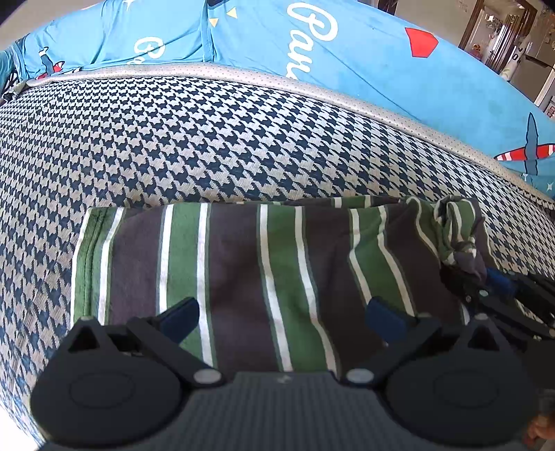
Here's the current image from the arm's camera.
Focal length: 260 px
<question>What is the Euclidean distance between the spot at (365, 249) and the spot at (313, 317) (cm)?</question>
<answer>7 cm.</answer>
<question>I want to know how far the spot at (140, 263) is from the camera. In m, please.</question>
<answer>0.17 m.</answer>
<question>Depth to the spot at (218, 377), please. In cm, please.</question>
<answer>6 cm.</answer>
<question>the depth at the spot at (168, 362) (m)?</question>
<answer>0.06 m.</answer>
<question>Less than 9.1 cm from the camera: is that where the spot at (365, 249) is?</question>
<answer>Nope.</answer>
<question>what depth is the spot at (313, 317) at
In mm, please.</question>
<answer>170 mm.</answer>
